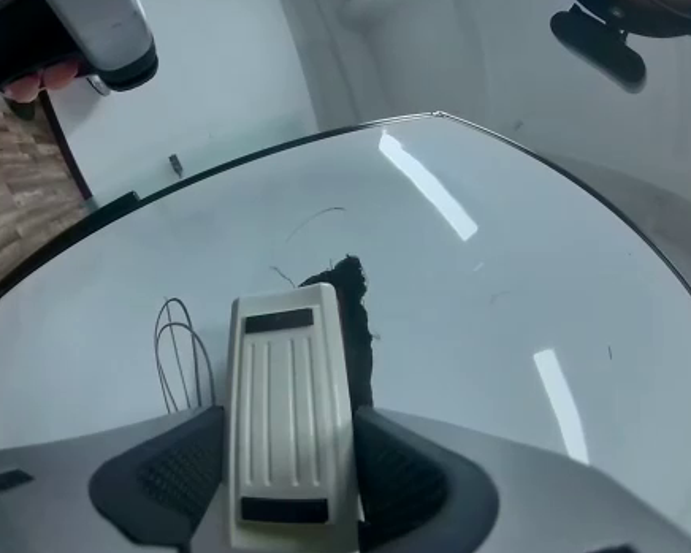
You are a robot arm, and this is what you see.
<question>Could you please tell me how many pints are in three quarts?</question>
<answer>6 pints</answer>
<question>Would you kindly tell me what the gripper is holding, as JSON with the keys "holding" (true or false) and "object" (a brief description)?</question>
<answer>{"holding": true, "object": "cream ribbed block with black strips at both ends"}</answer>
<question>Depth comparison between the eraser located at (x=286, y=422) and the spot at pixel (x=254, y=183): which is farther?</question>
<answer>The spot at pixel (x=254, y=183)</answer>
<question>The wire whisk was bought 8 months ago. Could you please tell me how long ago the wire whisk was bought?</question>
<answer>8 months ago</answer>
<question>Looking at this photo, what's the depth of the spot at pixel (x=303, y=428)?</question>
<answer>7.6cm</answer>
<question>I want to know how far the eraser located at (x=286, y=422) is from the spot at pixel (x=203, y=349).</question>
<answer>7.9cm</answer>
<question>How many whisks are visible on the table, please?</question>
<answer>One</answer>
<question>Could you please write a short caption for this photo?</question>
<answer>Gripper holding a ribbed cream object</answer>
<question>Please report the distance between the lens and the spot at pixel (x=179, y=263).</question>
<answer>16.9cm</answer>
